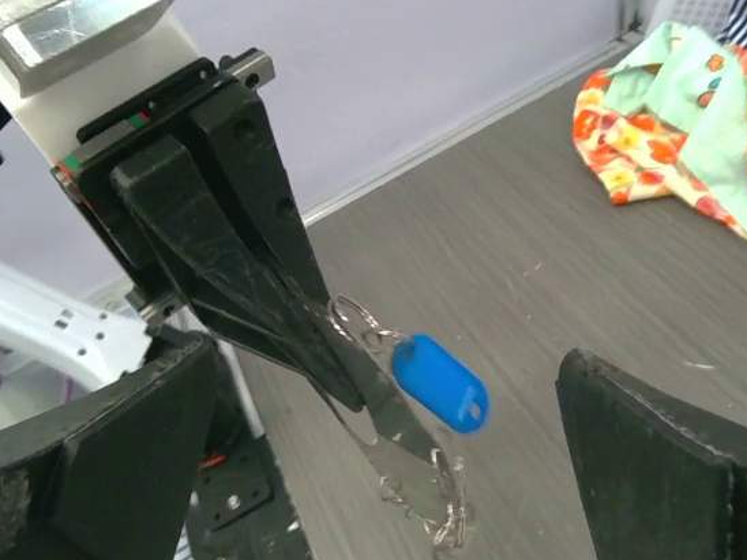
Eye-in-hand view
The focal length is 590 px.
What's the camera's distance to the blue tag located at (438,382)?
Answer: ~21.4cm
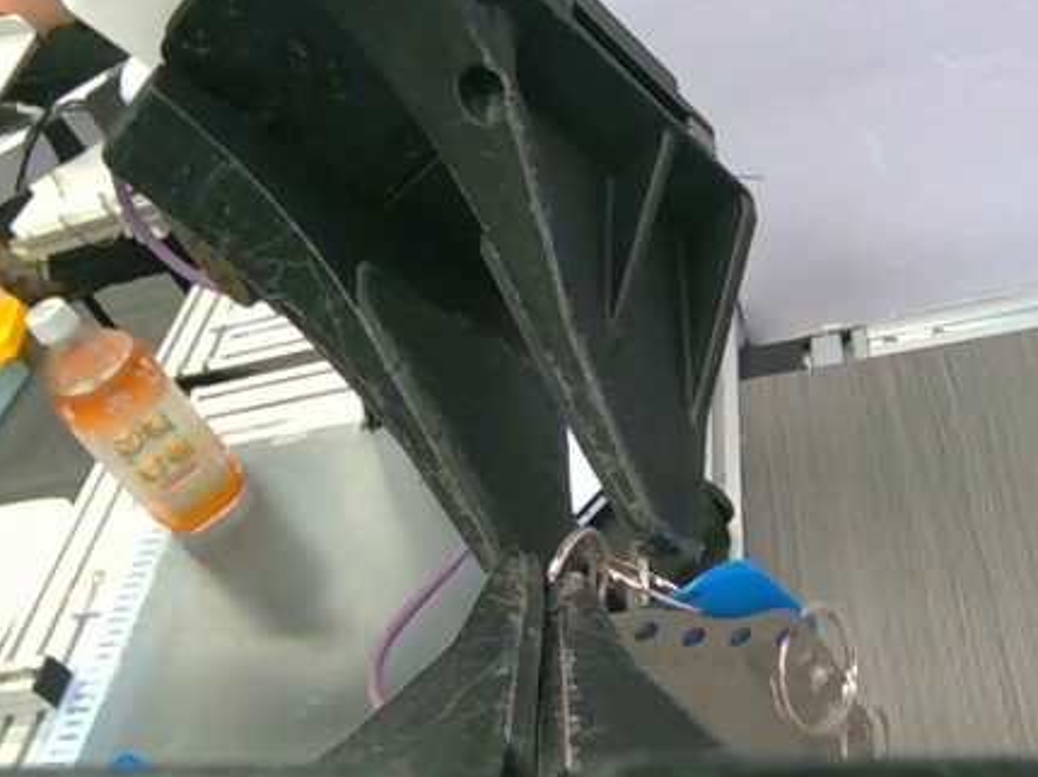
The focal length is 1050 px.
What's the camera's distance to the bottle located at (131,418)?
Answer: ~74.7cm
